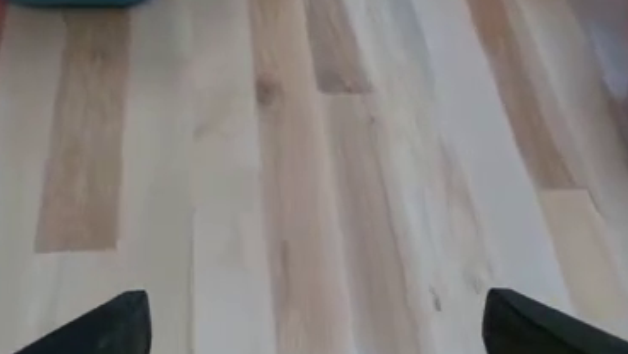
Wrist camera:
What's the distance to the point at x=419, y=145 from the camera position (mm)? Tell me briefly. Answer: It's about 378 millimeters away.
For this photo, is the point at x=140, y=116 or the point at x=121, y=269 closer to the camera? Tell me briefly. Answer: The point at x=121, y=269 is nearer the lens.
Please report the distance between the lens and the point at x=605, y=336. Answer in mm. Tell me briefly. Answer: Approximately 85 millimeters.
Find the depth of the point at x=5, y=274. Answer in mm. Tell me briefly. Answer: 288 millimeters from the camera.
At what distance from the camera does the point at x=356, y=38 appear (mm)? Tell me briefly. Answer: I'd estimate 428 millimeters.
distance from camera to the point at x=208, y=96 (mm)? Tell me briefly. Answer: Close to 379 millimeters.
